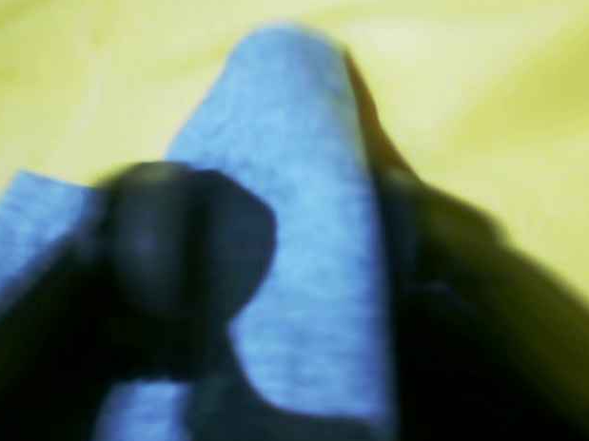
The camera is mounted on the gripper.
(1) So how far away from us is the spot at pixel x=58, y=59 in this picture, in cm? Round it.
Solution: Maybe 18 centimetres.
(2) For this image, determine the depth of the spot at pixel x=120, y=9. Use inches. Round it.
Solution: Somewhere near 7 inches.
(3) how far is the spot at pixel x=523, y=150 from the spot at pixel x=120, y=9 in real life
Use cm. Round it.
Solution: It's about 14 centimetres.
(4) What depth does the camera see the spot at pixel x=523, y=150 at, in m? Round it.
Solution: 0.11 metres or so.
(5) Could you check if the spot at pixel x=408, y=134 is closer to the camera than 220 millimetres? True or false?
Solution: True
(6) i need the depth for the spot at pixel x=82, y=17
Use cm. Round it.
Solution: It's about 18 centimetres away.
